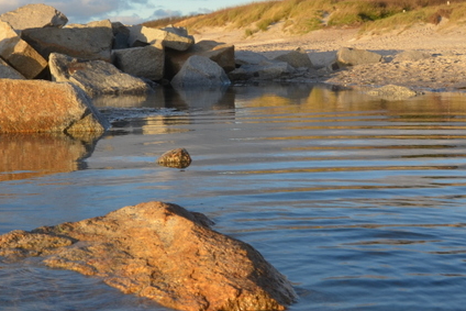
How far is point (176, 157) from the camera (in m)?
6.217
